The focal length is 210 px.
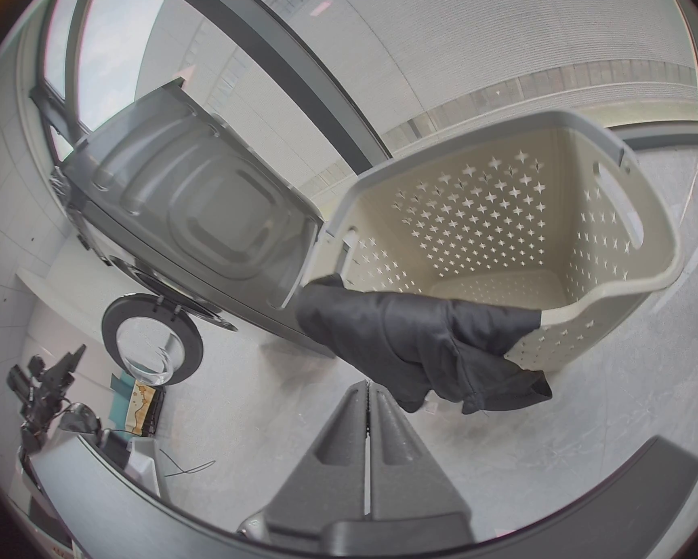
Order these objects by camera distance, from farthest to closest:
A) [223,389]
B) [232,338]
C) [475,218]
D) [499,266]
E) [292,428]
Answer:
[232,338] → [223,389] → [292,428] → [499,266] → [475,218]

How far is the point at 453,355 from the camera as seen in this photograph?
0.151 m

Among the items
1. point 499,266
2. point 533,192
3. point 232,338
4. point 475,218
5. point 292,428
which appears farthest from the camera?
point 232,338

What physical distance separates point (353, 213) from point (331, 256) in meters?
0.098

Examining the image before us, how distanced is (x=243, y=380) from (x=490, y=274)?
3.739 feet

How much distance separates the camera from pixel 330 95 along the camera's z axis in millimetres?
481

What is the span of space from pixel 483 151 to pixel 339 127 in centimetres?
42.9

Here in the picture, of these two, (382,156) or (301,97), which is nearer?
(301,97)

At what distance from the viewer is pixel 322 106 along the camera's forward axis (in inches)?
18.16

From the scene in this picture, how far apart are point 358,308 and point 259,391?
871mm

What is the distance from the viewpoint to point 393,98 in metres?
0.510

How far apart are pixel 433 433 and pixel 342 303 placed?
38.5 cm

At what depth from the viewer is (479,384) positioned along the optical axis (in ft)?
0.483

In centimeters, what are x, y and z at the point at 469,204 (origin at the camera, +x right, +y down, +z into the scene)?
(20.7, -13.0, 31.7)

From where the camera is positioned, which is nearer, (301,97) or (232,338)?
(301,97)

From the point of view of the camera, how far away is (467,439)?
0.317 metres

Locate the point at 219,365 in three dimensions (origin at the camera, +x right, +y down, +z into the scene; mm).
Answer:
(-873, 573, 1232)

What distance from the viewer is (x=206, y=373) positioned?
133.8 centimetres

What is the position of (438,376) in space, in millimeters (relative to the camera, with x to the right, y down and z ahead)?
(84, 93, 179)

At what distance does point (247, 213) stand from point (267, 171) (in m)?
0.148

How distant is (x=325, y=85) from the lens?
0.467m

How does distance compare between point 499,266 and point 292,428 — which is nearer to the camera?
point 499,266

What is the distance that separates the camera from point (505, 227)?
32.3 cm
